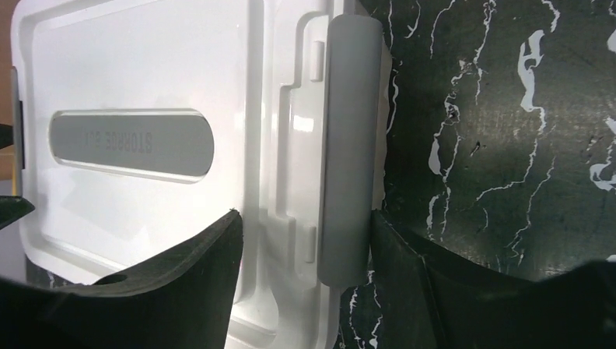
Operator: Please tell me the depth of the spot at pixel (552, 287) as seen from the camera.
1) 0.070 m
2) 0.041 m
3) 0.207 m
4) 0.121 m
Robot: 2
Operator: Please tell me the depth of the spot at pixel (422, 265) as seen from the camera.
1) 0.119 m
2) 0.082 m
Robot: 2
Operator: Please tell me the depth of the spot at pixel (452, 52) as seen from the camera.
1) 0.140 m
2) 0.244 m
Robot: 2
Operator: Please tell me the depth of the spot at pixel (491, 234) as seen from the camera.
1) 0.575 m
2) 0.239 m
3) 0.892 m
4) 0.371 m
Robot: 2
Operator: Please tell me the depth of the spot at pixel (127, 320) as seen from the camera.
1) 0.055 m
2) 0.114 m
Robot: 1
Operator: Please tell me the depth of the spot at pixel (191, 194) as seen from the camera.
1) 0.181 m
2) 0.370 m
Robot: 1
